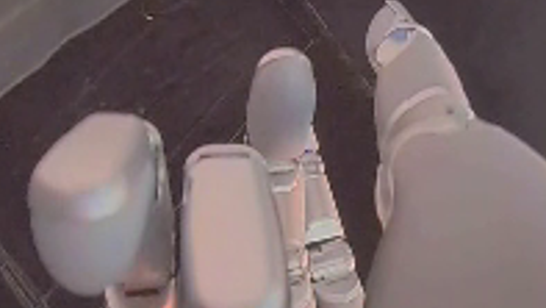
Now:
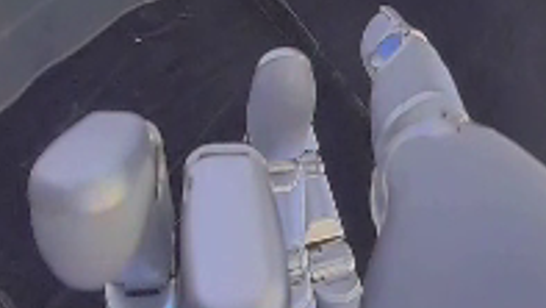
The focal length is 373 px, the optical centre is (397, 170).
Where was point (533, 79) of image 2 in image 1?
[537, 65]
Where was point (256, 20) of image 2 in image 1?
[266, 2]
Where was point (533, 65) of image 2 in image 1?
[537, 51]
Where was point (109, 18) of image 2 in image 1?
out of view
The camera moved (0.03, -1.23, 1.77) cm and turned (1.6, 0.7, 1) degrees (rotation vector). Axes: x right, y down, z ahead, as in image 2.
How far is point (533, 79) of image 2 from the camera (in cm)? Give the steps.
Match in image 1: (537, 65)
Lens distortion: too large to triangulate
Depth ≈ 105.3 cm
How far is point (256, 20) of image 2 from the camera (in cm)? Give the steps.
Match in image 1: (266, 2)
Lens distortion: too large to triangulate
Depth ≈ 76.0 cm
